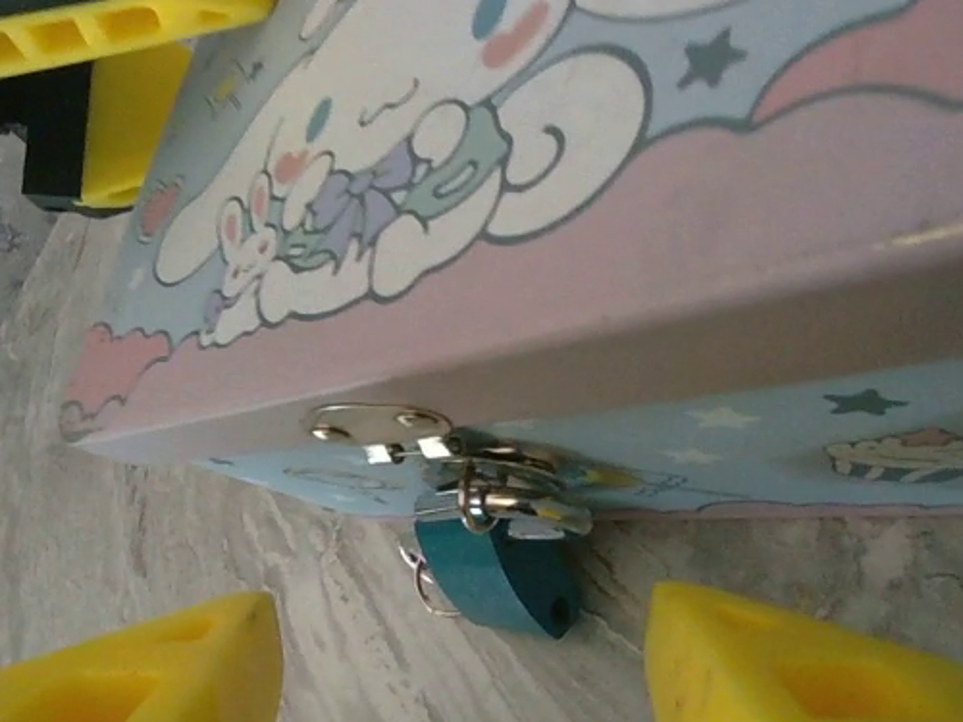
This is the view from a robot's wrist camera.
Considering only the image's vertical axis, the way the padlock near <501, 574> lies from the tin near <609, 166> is down.
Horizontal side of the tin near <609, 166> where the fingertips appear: left
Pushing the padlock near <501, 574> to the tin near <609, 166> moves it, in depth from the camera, closer
